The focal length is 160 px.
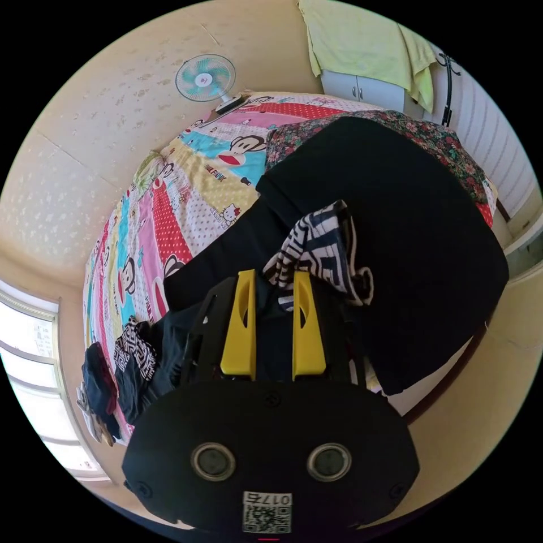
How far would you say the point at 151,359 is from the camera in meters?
0.29

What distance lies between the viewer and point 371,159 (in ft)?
0.37

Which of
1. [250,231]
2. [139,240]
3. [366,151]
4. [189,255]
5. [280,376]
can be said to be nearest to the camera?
[366,151]

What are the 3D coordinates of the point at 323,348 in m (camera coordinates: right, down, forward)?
(0.023, 0.032, 0.066)

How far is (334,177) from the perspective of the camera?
12.8 centimetres

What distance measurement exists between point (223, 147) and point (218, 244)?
44.9 centimetres

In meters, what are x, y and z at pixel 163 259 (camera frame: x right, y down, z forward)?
(-0.308, -0.051, 0.385)

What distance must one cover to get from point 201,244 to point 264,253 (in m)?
0.20

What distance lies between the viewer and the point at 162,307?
1.136 feet

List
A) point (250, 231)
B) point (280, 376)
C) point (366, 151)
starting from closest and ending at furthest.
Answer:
1. point (366, 151)
2. point (280, 376)
3. point (250, 231)

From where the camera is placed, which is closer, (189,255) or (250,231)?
(250,231)

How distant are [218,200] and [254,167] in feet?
0.42

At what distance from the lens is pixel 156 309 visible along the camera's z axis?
0.36 metres

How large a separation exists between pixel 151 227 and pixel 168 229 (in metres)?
0.15

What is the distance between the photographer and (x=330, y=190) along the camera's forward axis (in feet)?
0.42

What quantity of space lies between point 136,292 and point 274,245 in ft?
1.72

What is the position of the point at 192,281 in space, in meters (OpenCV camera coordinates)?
(-0.153, 0.009, 0.279)

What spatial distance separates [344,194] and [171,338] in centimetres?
33.1

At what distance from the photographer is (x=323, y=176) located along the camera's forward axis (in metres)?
0.13

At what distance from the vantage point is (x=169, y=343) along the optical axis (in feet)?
0.82

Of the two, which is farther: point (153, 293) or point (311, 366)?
point (153, 293)

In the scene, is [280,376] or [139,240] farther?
[139,240]

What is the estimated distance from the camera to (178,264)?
1.157 ft
